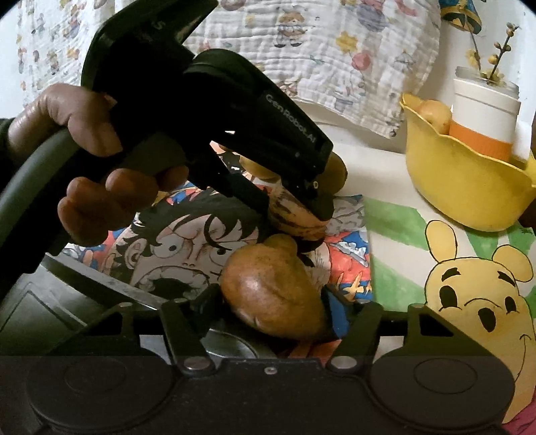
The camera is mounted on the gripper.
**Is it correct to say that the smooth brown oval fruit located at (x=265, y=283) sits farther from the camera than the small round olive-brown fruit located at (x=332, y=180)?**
no

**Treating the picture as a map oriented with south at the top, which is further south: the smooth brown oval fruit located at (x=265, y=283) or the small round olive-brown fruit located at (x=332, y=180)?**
the small round olive-brown fruit

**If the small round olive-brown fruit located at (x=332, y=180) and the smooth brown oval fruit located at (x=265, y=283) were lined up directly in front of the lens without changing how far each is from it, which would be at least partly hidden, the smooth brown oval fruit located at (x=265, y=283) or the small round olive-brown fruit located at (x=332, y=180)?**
the small round olive-brown fruit

